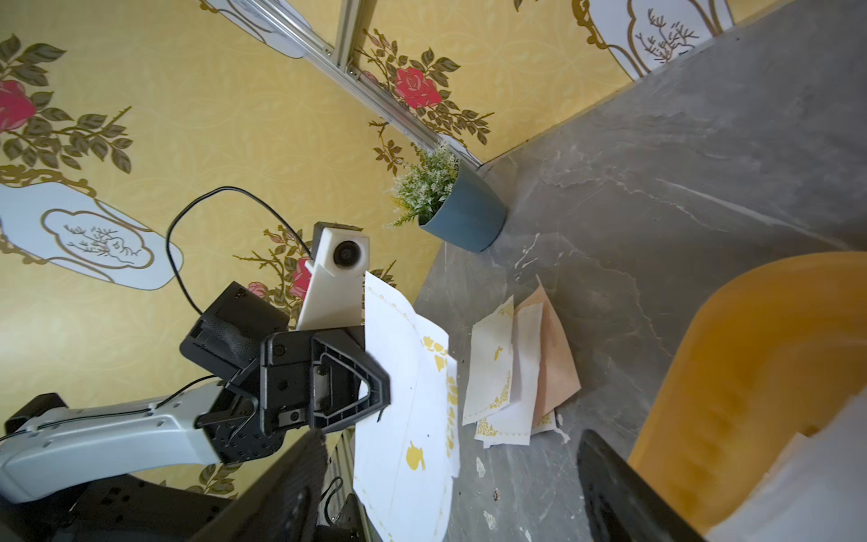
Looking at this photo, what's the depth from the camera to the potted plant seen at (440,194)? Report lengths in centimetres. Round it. 51 centimetres
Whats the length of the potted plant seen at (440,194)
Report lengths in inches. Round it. 8 inches
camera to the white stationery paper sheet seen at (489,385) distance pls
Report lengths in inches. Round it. 15 inches
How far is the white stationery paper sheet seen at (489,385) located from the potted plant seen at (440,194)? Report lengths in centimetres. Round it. 29 centimetres
